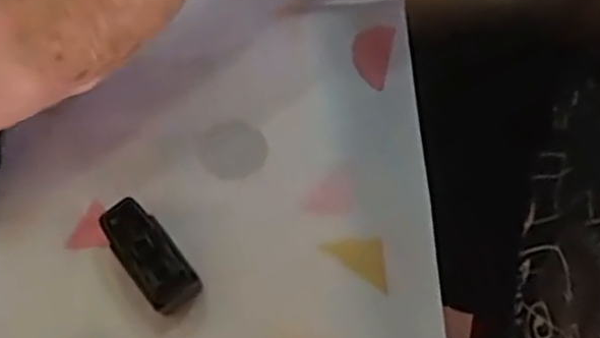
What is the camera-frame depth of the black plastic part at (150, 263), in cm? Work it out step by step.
Edges: (112, 206), (184, 306)
Real span across the view ~ 5.4 cm
Apparent span = sqrt((184 - 112)**2 + (306 - 206)**2) = 123 px
Focal length ~ 750 px
Depth = focal length * real span / apparent span = 750 * 5.4 / 123 = 32.9 cm
